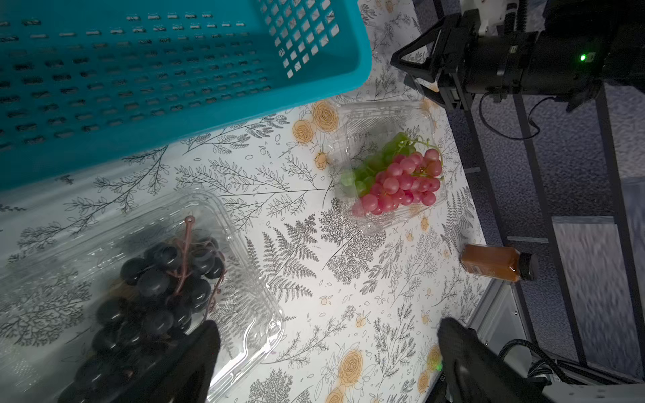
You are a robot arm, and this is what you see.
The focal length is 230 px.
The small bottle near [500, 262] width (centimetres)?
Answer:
Around 5.2 centimetres, I'd say.
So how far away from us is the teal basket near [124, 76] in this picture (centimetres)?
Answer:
Close to 18.5 centimetres.
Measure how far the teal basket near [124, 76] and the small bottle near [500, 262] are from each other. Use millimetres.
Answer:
I get 540 millimetres.
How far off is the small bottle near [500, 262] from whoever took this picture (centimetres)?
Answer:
Around 38.6 centimetres.
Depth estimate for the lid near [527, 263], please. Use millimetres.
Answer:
Maybe 361 millimetres.
